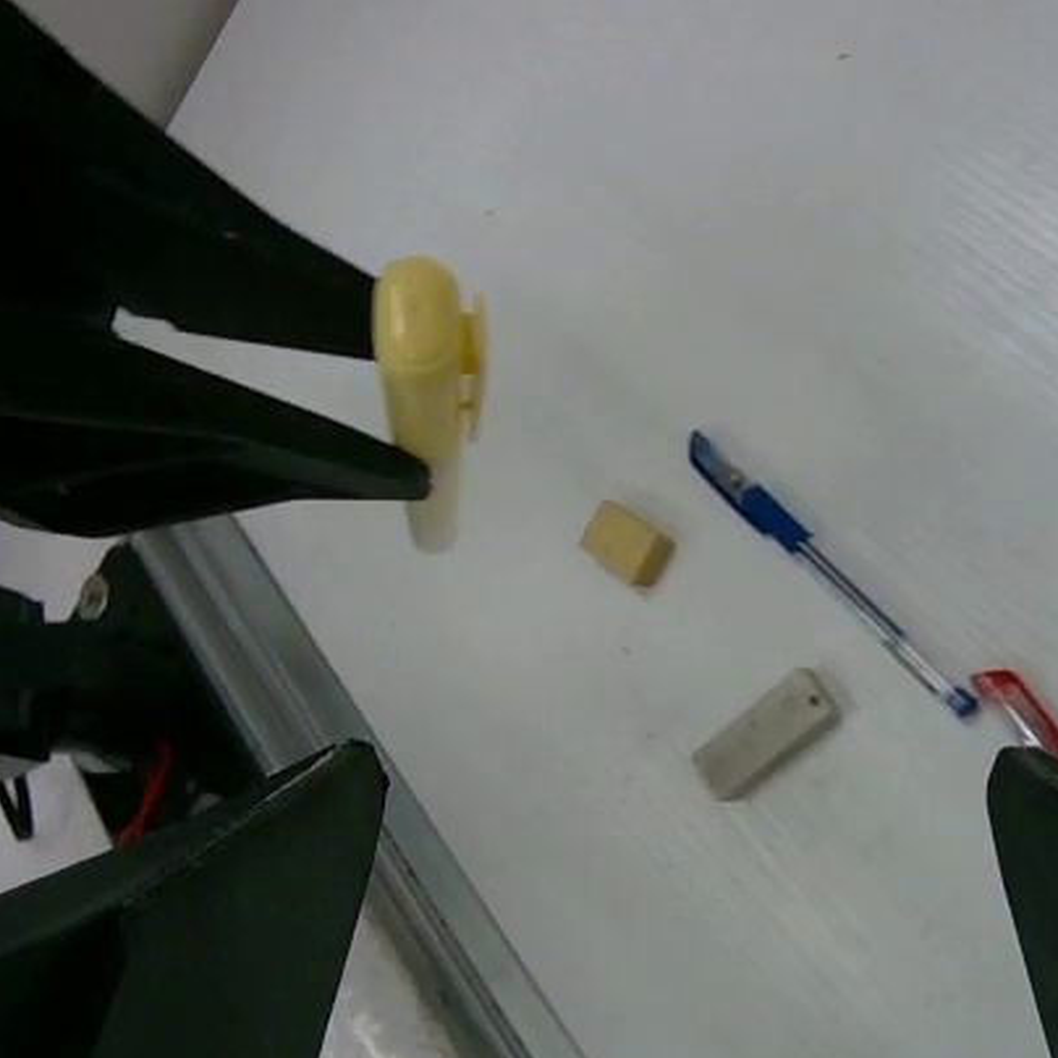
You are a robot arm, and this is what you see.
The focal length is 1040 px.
1. If the photo is rotated 180 degrees, on which side of the beige eraser located at x=621, y=540 does the long white eraser located at x=797, y=711 appear, left or right?
Left
2. A tight bounding box around the beige eraser located at x=621, y=540 must grow to also include the long white eraser located at x=797, y=711. Which side edge has to be pushed outward, the right or left one?
Right
3. If this image loads line by line from the bottom up, which of the beige eraser located at x=621, y=540 or the long white eraser located at x=797, y=711 appears on screen first?
The long white eraser
4. If objects in the photo were listed from top to bottom, which of the long white eraser located at x=797, y=711 or the beige eraser located at x=621, y=540 would come earlier?
The beige eraser
